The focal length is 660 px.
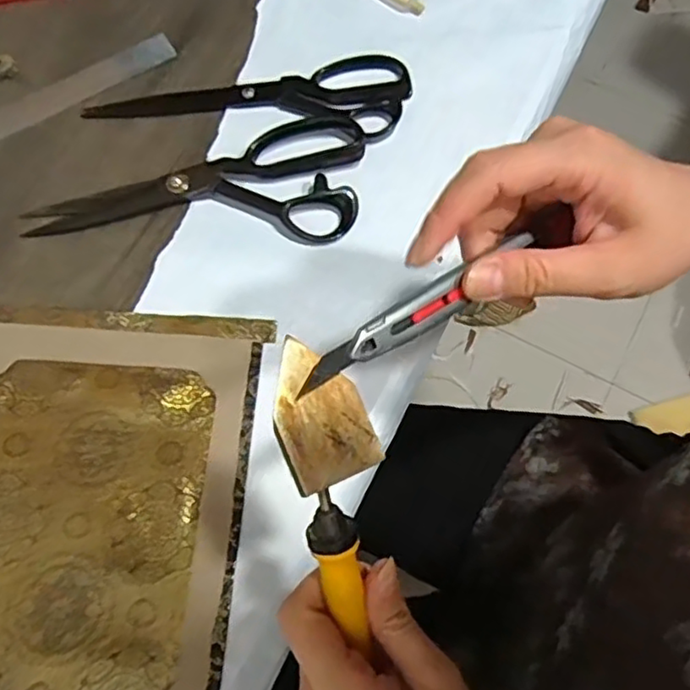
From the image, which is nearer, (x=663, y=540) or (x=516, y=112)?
(x=663, y=540)

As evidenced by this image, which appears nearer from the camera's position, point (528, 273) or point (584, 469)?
point (528, 273)

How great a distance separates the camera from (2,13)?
545 mm

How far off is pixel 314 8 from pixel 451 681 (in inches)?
19.66

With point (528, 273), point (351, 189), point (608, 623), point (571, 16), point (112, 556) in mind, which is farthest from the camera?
point (571, 16)

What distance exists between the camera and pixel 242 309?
45.2 centimetres

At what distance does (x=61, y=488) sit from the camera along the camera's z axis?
0.415 m

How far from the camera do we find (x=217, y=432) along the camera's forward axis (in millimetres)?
426

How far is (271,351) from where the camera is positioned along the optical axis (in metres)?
0.442

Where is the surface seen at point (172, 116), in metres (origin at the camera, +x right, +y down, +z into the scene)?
(-0.132, -0.175, 0.512)

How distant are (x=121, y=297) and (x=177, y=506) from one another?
15.0cm

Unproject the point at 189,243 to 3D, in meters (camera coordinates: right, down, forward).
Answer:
(-0.109, -0.072, 0.468)

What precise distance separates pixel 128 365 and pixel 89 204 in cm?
13.1

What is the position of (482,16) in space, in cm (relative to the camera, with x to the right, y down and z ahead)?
(11.0, -26.4, 52.9)

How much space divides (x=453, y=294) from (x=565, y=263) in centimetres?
4.6

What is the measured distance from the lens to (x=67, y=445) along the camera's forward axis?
42.6 cm

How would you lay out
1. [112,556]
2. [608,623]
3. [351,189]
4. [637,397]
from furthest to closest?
[637,397], [351,189], [112,556], [608,623]

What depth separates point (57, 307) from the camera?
46.0 centimetres

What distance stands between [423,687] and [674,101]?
4.768 feet

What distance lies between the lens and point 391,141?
1.617 feet

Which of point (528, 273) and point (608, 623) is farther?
point (608, 623)

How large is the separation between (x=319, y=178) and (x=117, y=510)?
0.848 ft

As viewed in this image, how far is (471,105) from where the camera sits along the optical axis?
1.669ft
